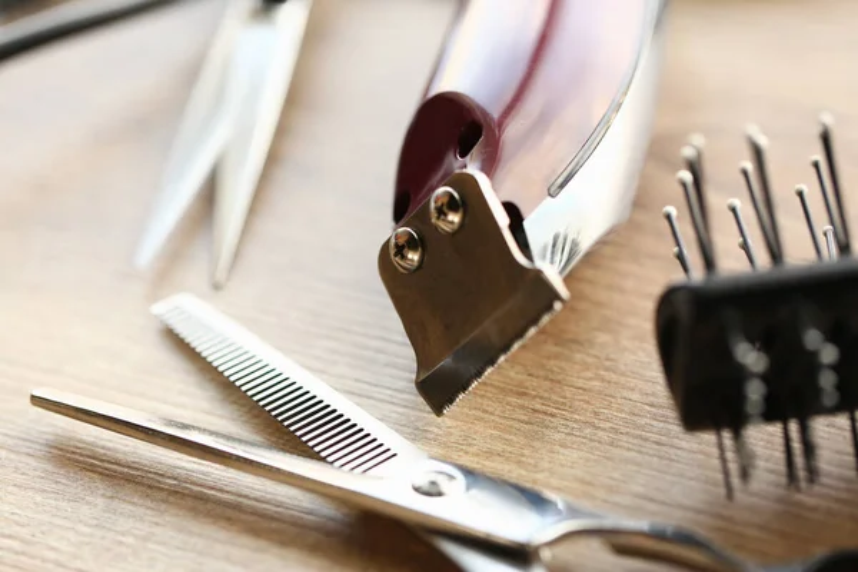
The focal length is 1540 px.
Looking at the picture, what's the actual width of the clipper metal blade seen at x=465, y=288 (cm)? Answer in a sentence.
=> In reality, the clipper metal blade seen at x=465, y=288 is 3.6 centimetres wide.
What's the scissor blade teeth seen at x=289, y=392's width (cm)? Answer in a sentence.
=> The width across the scissor blade teeth seen at x=289, y=392 works out to 0.9 centimetres.
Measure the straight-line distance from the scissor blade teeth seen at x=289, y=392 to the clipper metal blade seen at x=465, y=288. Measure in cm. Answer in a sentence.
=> The real-world distance between the scissor blade teeth seen at x=289, y=392 and the clipper metal blade seen at x=465, y=288 is approximately 4.4 centimetres.
